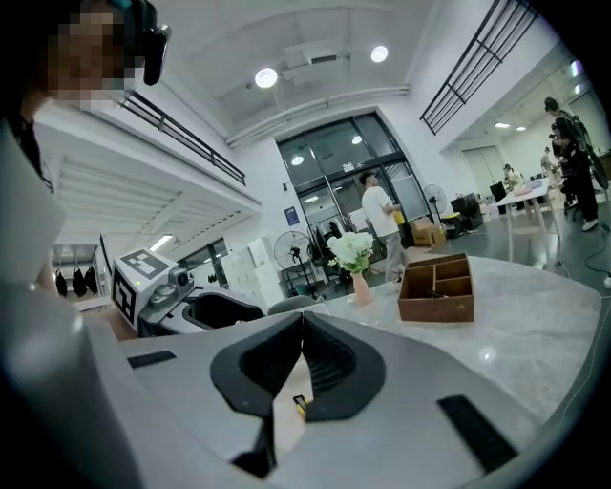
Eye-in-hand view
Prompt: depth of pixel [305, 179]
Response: 395.9 centimetres

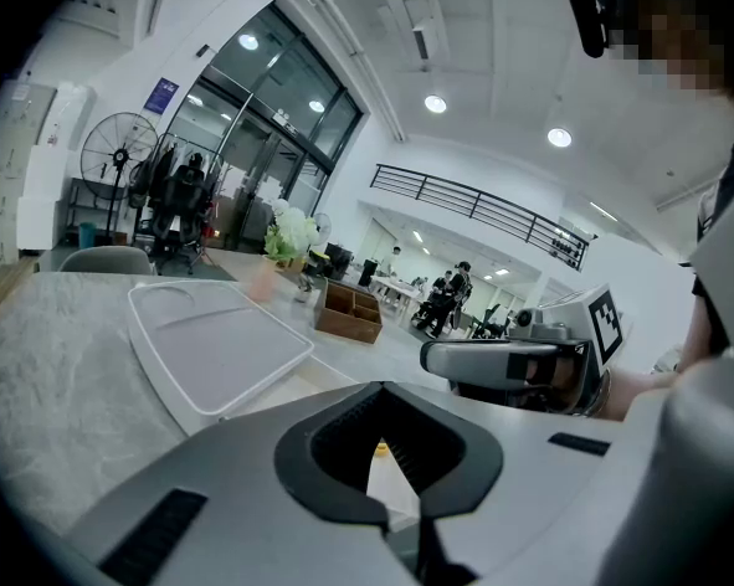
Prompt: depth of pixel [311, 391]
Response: 27.3 centimetres

